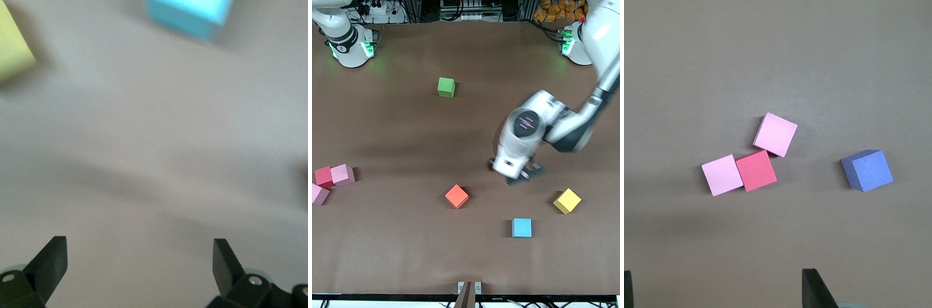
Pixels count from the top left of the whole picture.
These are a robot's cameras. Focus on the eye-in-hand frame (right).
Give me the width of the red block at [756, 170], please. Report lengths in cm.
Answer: 5.9 cm.
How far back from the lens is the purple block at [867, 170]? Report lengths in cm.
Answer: 51.6 cm.
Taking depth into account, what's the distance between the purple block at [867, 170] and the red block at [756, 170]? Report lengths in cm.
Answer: 20.1 cm.
